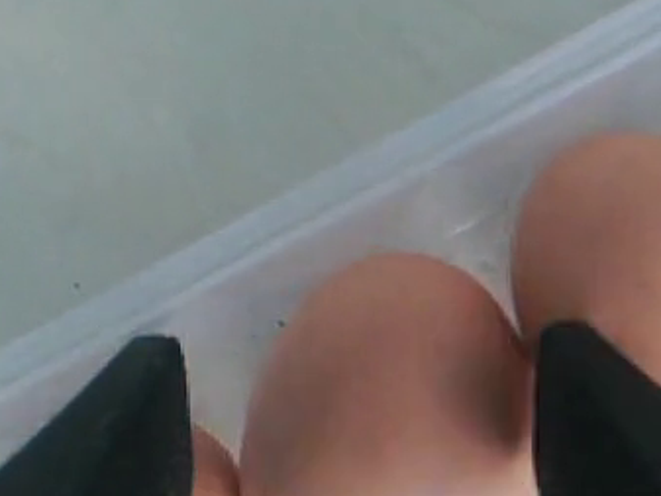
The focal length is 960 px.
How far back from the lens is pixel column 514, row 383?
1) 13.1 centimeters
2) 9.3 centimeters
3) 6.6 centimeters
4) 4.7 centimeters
1
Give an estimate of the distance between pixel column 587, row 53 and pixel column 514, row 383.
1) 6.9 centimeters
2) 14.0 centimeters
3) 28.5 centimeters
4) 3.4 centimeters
1
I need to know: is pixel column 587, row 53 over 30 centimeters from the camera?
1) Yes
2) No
2
